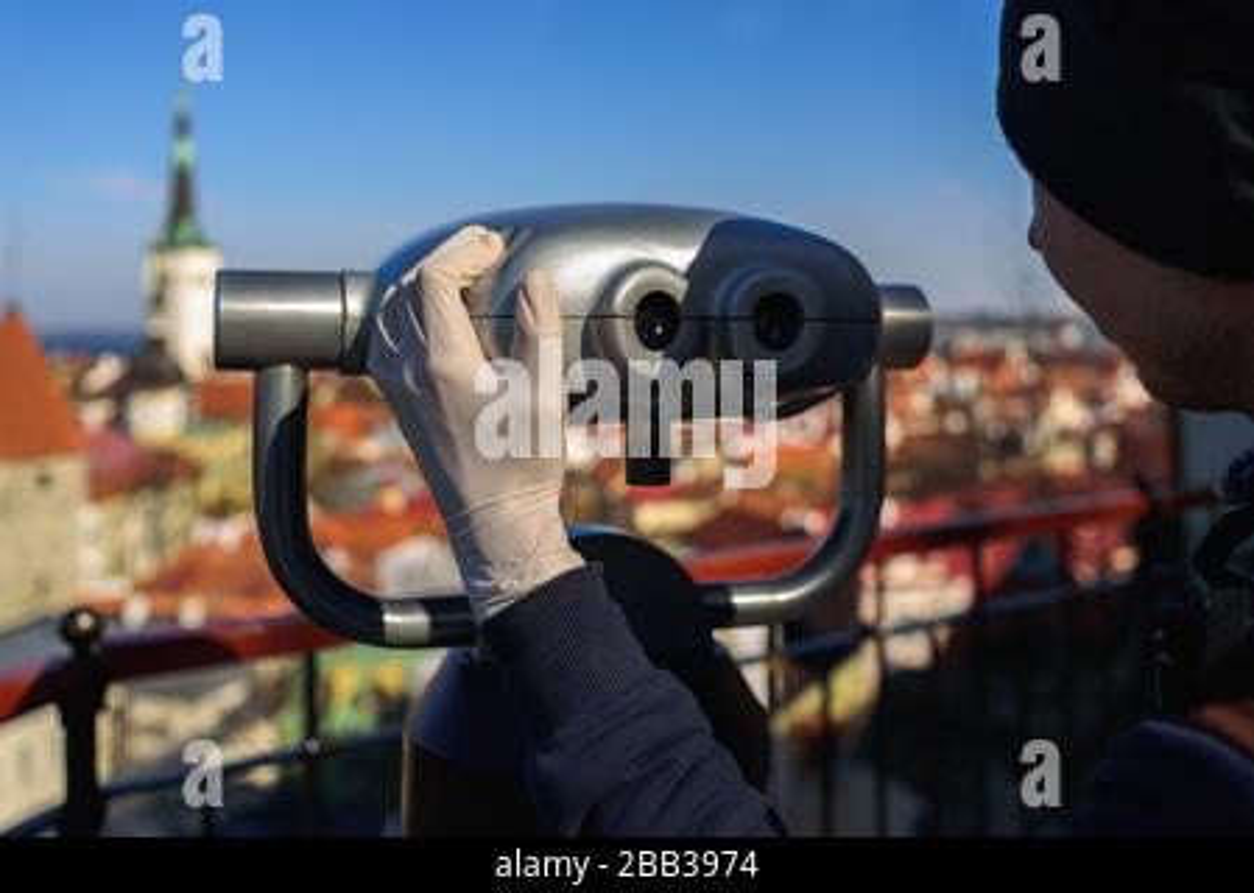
the white latex glove @ (451, 411) - width:
0.10m
length of the binocular handle @ (456, 609):
0.43m
lens-to-binocular handle @ (456, 609) distance:
1.32m
